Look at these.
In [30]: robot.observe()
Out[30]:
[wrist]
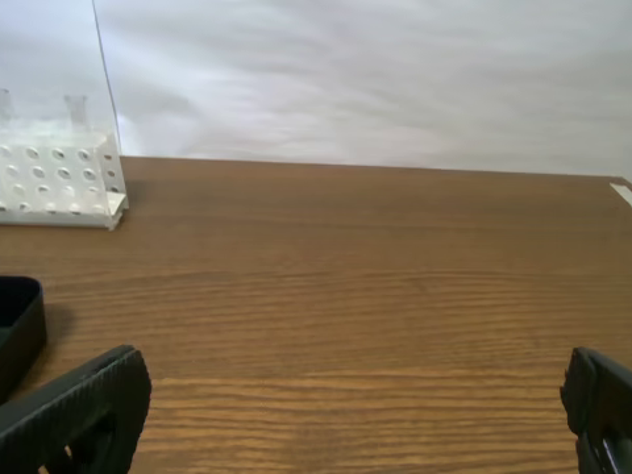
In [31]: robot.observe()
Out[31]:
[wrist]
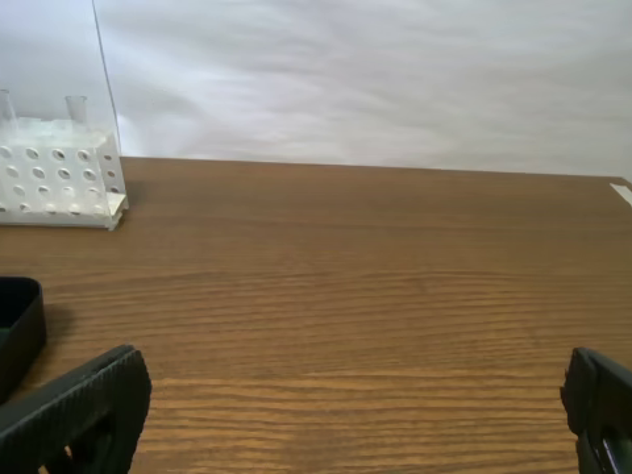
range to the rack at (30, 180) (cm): 40.5
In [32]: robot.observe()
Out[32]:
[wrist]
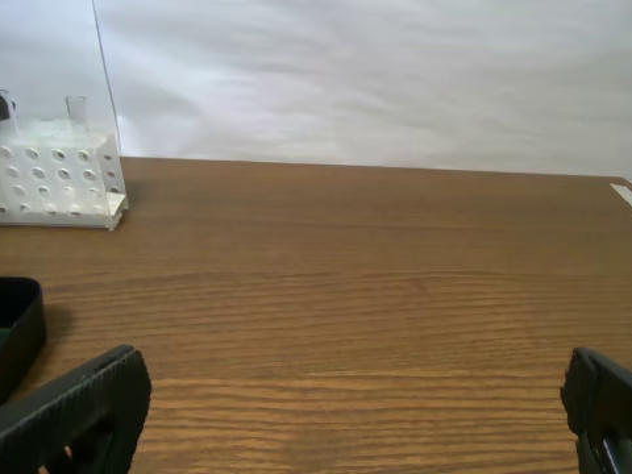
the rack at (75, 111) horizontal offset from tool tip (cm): left: 27.2
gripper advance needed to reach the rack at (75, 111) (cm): 33.8
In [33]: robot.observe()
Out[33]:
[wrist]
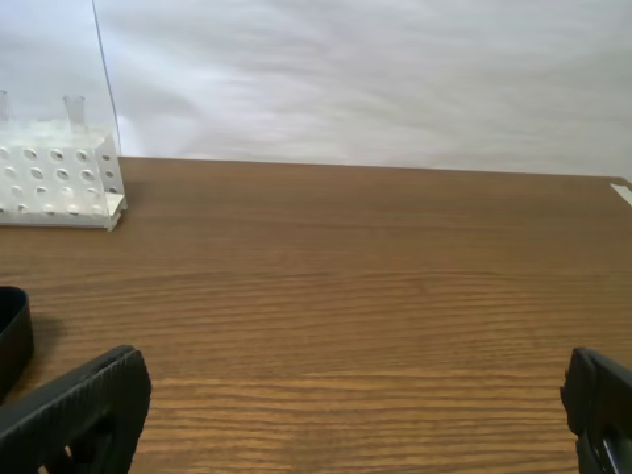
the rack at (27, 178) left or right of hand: left
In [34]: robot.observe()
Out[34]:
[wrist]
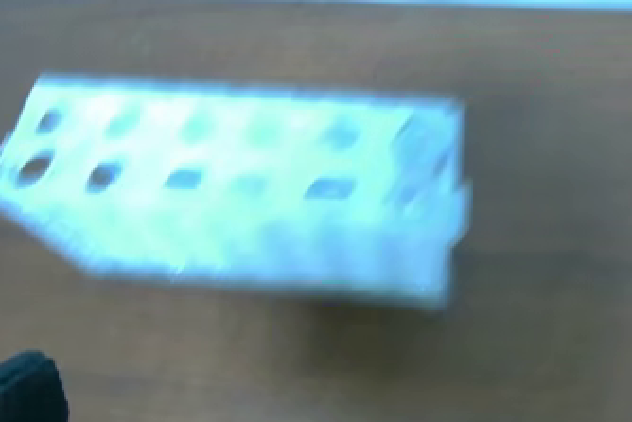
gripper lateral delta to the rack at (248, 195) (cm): left: 4.0
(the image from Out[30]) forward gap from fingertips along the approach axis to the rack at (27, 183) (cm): 30.4
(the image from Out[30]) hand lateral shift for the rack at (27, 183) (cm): left: 31.7
